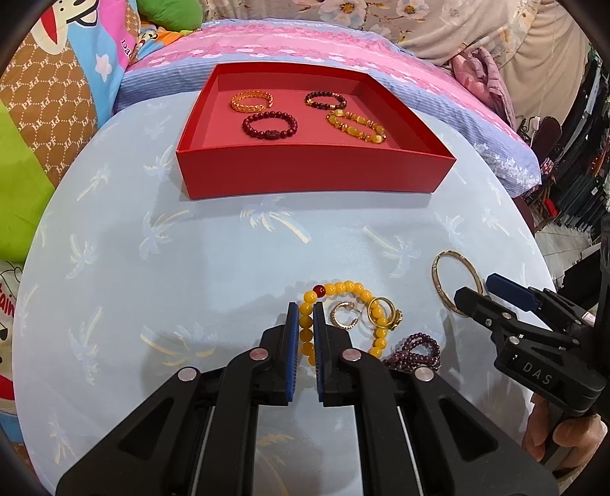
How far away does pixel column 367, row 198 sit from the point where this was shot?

Roughly 19.9 cm.

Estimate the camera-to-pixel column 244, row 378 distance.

Roughly 6.1 cm.

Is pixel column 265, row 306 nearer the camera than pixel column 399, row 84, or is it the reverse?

Pixel column 265, row 306.

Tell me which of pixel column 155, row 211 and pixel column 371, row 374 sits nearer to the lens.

Pixel column 371, row 374.

